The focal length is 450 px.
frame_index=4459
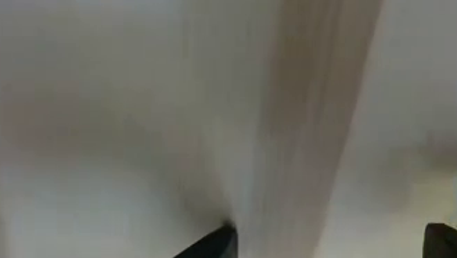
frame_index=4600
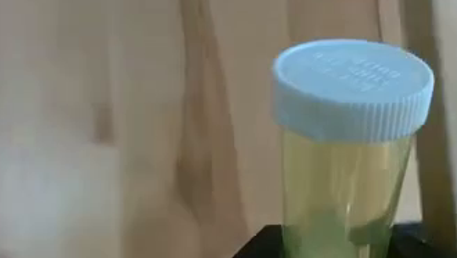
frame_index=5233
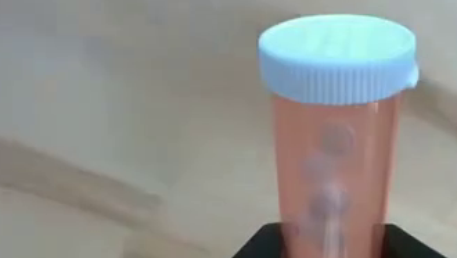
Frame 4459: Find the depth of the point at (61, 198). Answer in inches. 4.0
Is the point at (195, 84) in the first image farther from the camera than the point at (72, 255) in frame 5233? No.
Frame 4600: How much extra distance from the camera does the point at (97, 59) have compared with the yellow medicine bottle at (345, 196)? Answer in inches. 5.7
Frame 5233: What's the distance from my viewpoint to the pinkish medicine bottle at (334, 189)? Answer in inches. 3.1
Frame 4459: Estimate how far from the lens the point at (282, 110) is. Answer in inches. 3.7
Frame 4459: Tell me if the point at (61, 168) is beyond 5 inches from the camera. No.
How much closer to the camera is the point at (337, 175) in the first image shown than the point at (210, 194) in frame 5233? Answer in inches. 2.3
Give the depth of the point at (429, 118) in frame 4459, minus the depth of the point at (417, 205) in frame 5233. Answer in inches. -2.2
